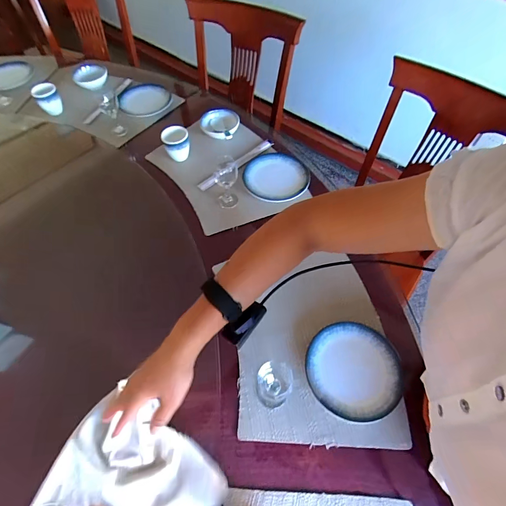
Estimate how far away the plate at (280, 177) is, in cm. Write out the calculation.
Edges: (242, 177), (310, 177)
True size ≈ 18.5 cm
Apparent size = 310 − 242 = 68 px
Focal length ≈ 320 px
Depth = focal length × true size ÷ apparent size = 320 × 18.5 ÷ 68 = 87.1 cm
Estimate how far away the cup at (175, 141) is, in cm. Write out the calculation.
Edges: (176, 125), (176, 161)
True size ≈ 10.2 cm
Apparent size = 161 − 125 = 36 px
Depth = focal length × true size ÷ apparent size = 320 × 10.2 ÷ 36 = 90.7 cm
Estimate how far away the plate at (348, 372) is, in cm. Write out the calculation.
Edges: (353, 322), (353, 421)
True size ≈ 18.8 cm
Apparent size = 421 − 322 = 99 px
Depth = focal length × true size ÷ apparent size = 320 × 18.8 ÷ 99 = 60.8 cm
